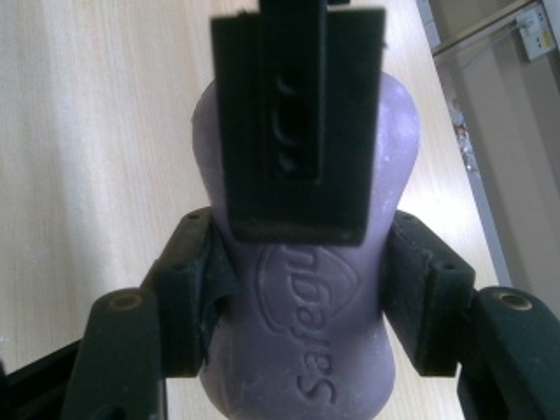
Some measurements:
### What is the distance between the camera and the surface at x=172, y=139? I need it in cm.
20.5 cm

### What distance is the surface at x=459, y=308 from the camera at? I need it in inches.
2.8 in

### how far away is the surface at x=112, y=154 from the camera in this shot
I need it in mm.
179 mm

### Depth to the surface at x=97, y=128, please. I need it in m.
0.177 m

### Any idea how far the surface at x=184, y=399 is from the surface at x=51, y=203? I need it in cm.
10.9 cm

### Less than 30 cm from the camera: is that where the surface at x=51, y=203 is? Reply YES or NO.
YES

